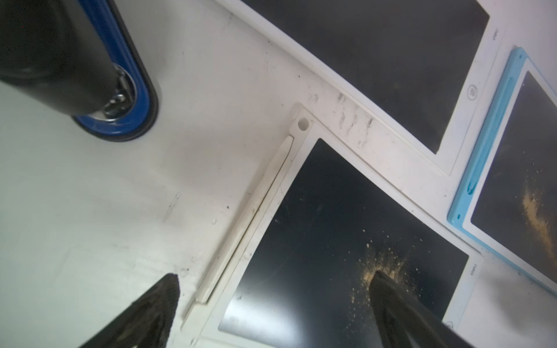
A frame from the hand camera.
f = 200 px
* **lateral correction for the blue-framed tablet @ <503, 208>:** right
* **the blue-framed tablet @ <503, 208> distance along gripper axis:** 4.2 inches
